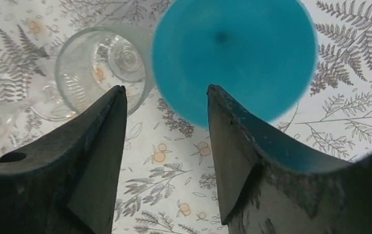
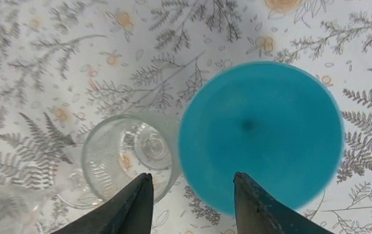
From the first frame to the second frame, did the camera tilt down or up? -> up
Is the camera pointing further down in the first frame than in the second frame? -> yes
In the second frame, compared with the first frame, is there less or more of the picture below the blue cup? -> less
